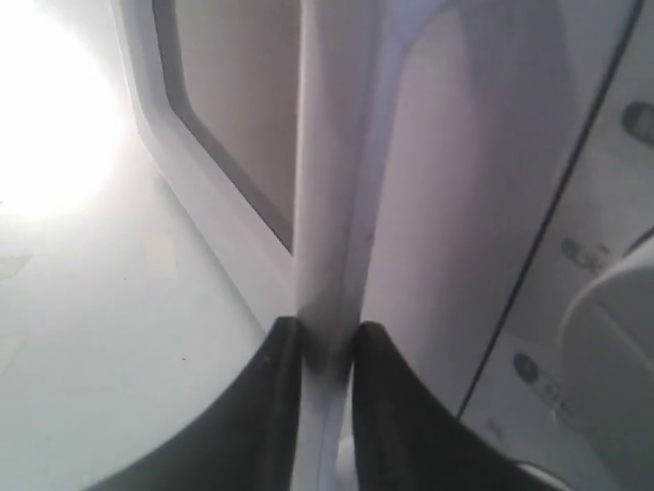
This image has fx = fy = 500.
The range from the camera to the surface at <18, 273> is 30.6 cm.
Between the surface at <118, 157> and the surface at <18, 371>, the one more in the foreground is the surface at <18, 371>.
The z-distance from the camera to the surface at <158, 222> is 35.4 cm.
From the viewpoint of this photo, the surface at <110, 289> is 30.4 cm away.
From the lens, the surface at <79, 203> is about 36.2 cm away.
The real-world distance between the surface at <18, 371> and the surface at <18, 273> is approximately 7.3 cm.
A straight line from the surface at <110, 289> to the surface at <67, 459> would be 10.2 cm long.
